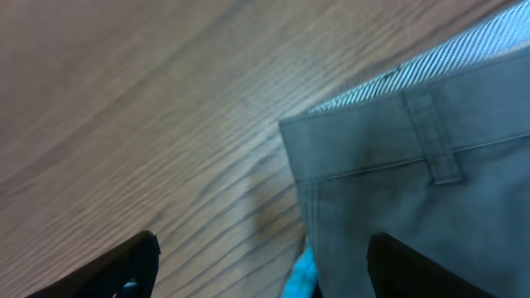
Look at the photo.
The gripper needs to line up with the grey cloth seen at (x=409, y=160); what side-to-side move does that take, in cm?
right: 7.2 centimetres

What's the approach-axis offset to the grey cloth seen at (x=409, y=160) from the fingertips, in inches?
1.8 inches

